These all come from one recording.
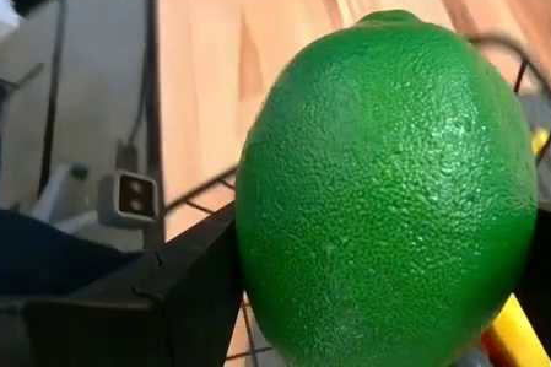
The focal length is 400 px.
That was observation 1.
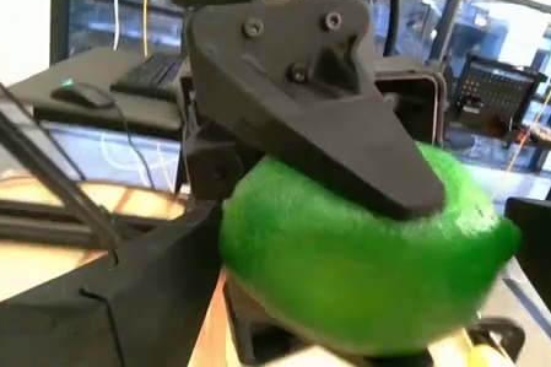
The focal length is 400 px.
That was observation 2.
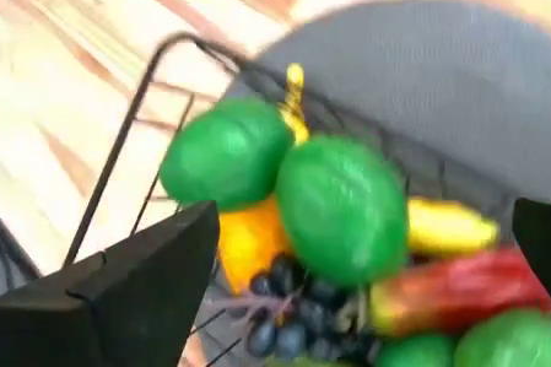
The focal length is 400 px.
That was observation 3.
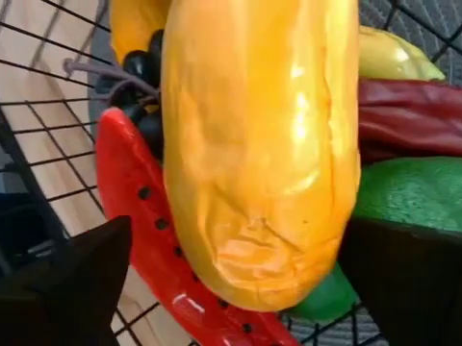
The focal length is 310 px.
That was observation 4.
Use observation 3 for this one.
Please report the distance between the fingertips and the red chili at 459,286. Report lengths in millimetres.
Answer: The red chili at 459,286 is located 117 mm from the end effector's fingertips.
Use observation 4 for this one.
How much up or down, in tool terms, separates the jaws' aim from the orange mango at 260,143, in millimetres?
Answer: To bring the jaws onto the orange mango at 260,143 vertically in the wrist view, the gripper should travel 35 mm up.
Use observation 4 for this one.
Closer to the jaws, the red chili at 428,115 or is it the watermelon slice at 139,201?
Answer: The fingertips lie closer to one of the red chili at 428,115 and the watermelon slice at 139,201: the watermelon slice.
